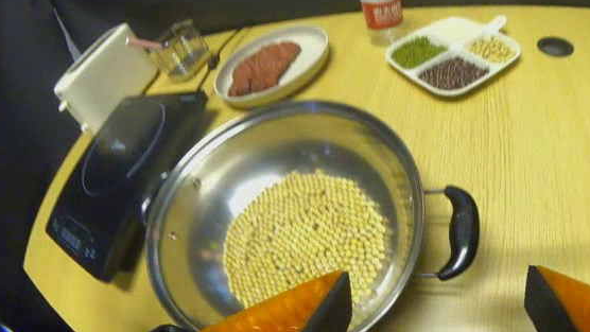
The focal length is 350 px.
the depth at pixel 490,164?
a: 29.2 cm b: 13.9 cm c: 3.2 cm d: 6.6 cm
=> a
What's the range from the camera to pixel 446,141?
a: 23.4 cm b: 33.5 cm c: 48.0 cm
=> b
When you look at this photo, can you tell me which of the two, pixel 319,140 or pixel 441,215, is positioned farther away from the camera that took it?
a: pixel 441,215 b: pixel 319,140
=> b
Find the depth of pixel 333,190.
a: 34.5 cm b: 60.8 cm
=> a
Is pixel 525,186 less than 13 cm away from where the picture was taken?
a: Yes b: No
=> b
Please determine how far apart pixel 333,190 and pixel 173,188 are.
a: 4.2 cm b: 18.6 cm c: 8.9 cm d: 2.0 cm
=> b
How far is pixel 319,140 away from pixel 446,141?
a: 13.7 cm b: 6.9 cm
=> a
